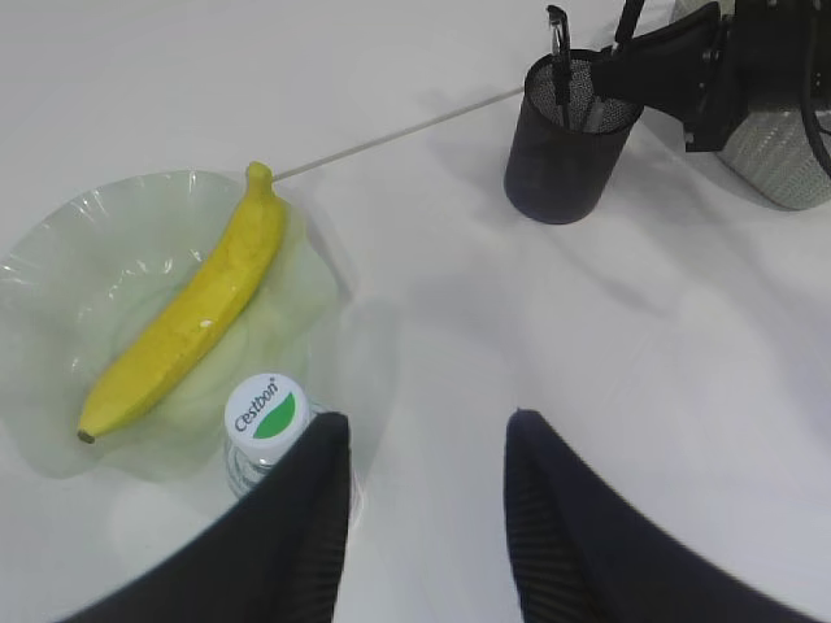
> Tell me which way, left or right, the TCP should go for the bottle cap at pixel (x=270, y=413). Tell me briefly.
From what I can see, left.
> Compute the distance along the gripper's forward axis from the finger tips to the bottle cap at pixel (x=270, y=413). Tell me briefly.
Around 111 mm forward.
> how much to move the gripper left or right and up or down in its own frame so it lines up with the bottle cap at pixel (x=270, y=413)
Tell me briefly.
Move the gripper 59 mm left and 59 mm down.
